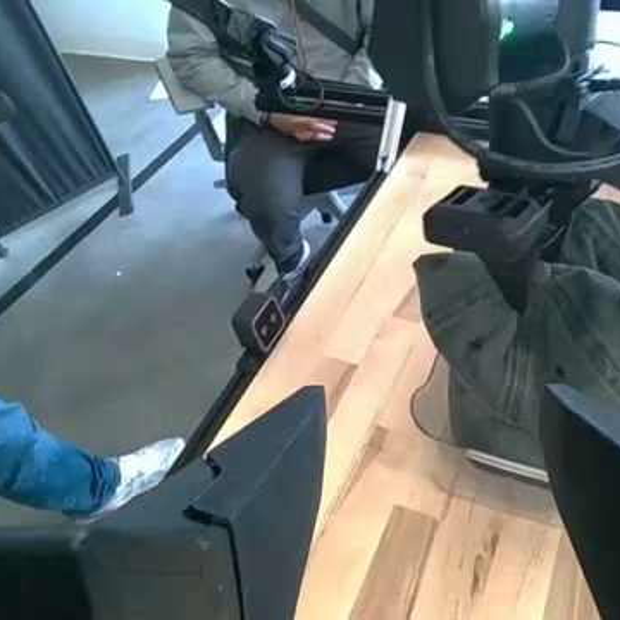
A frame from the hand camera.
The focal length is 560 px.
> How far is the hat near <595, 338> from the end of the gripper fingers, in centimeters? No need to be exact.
25 centimeters.
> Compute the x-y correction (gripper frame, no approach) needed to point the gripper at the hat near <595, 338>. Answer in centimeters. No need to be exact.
11 centimeters to the right, 8 centimeters down.
